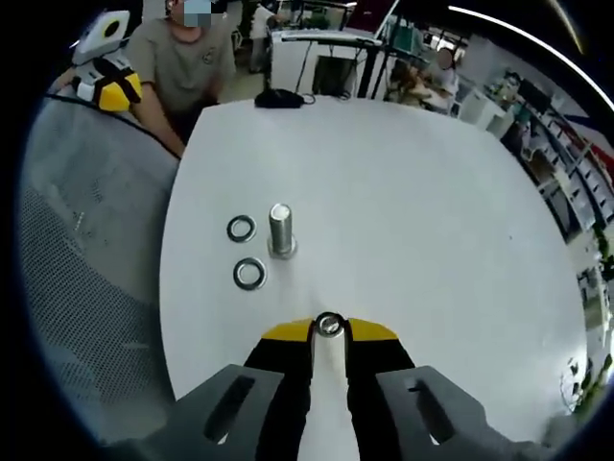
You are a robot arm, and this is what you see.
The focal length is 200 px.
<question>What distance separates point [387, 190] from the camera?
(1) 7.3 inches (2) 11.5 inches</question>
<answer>2</answer>
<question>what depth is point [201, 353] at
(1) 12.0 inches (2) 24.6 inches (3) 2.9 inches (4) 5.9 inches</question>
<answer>4</answer>
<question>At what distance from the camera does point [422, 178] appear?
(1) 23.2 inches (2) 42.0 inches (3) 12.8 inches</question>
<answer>3</answer>
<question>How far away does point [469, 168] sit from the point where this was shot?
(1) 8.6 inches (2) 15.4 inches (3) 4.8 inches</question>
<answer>2</answer>
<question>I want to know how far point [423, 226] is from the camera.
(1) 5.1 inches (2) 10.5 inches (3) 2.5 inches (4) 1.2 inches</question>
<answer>2</answer>
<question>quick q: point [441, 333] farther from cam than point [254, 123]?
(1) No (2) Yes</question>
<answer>1</answer>
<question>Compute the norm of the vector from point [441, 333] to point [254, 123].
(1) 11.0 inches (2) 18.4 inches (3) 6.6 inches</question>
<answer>2</answer>
